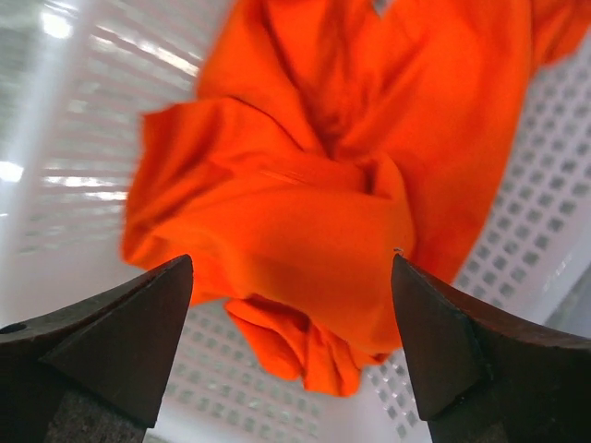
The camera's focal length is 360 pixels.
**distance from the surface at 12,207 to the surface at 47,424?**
143 millimeters.

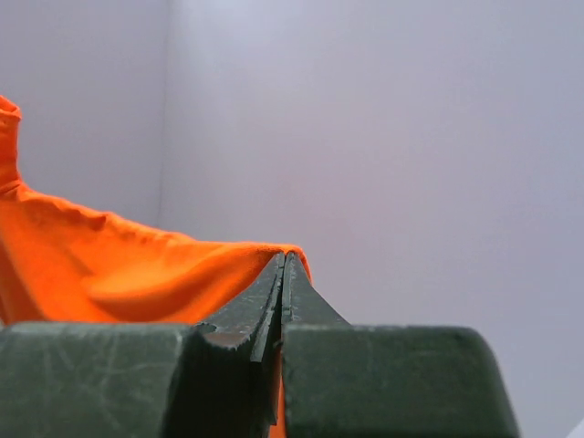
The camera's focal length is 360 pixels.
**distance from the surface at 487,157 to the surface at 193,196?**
792 millimeters.

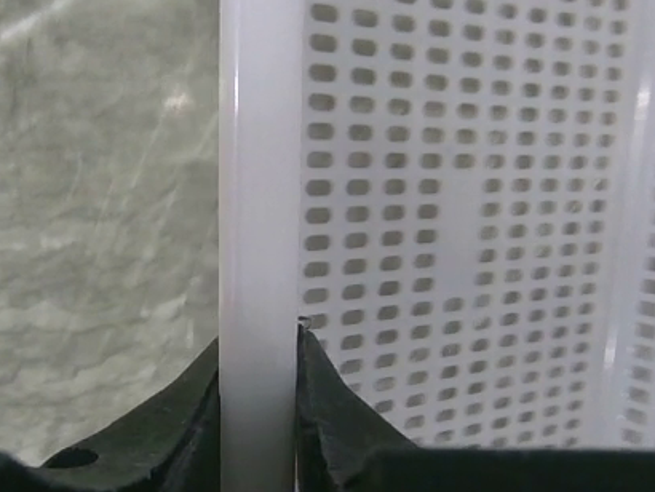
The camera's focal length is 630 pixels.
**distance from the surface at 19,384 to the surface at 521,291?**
195 millimeters.

